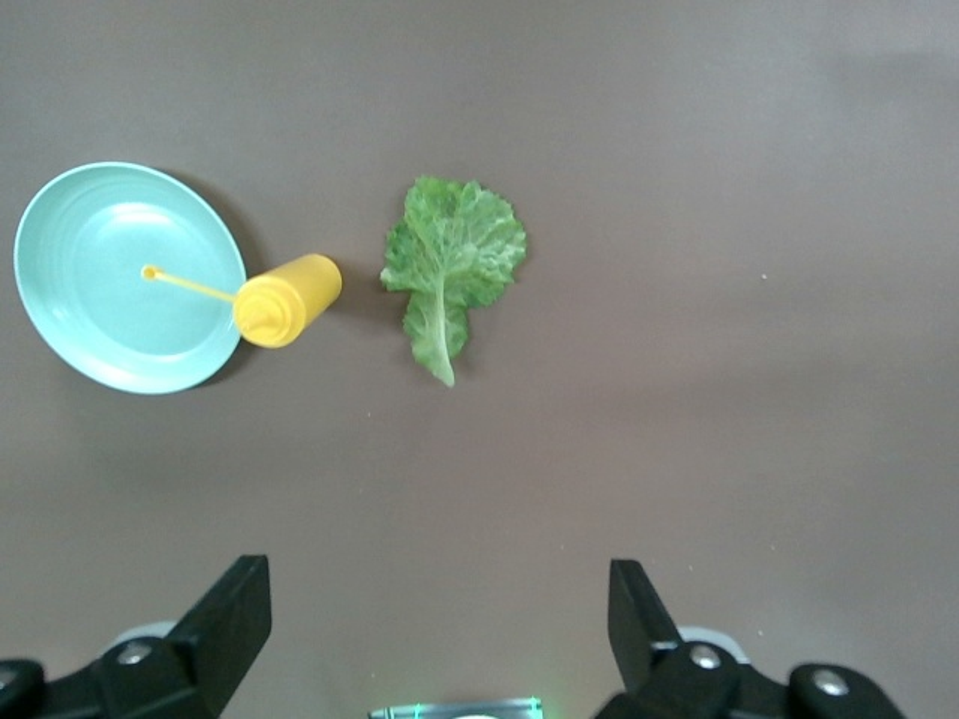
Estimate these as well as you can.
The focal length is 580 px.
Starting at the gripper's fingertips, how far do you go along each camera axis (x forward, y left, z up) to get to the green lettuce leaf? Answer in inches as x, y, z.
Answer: 12.9, 0.4, 6.3
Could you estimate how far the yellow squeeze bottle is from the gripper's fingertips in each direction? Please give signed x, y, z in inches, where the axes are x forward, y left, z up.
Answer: 8.2, 4.8, 3.8
